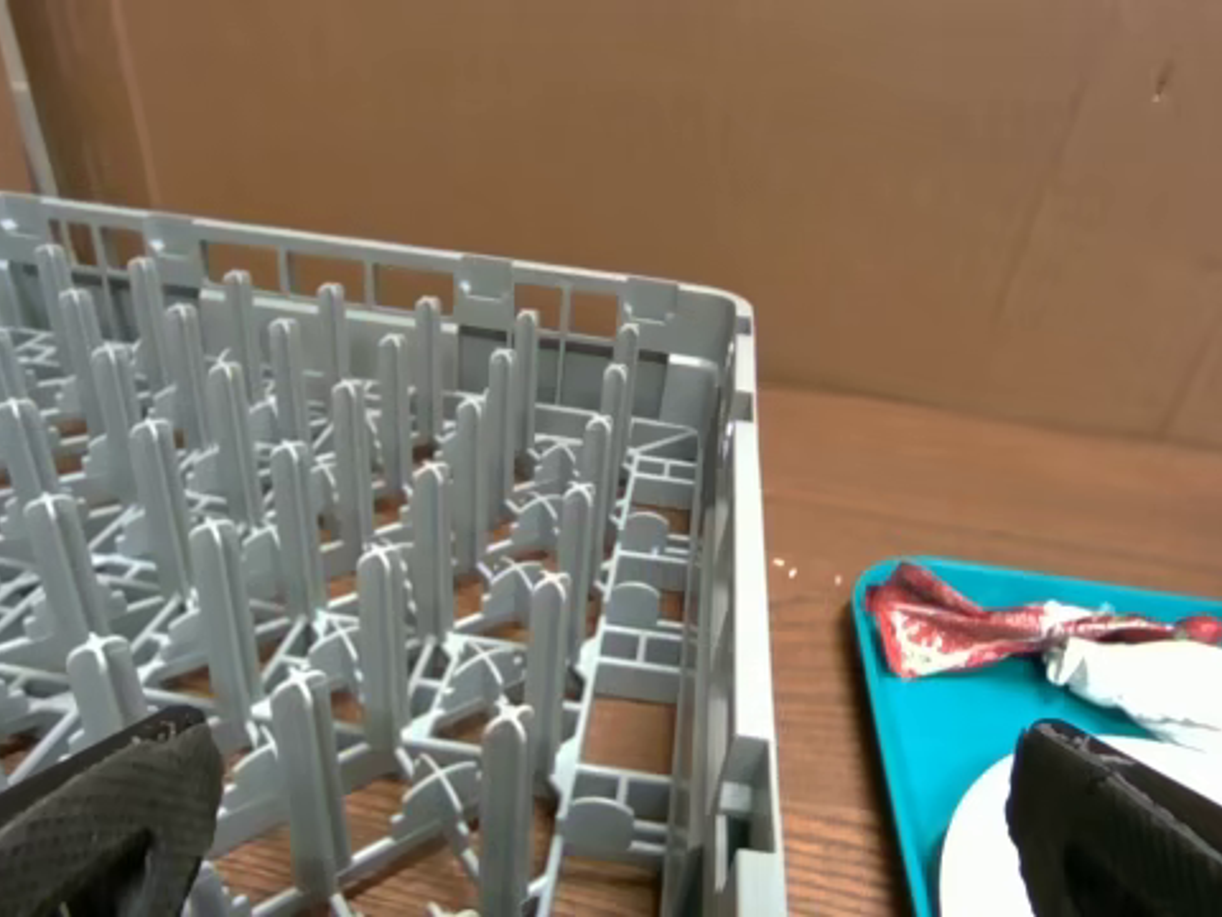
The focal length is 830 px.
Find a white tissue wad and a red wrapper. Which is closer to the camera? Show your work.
White tissue wad: at (1202, 696), depth ≈ 31.6 cm
Red wrapper: at (940, 635), depth ≈ 35.6 cm
Comparison: 31.6 < 35.6
Answer: white tissue wad
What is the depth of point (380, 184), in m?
0.582
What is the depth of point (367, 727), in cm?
27.1
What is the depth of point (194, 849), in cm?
9.1
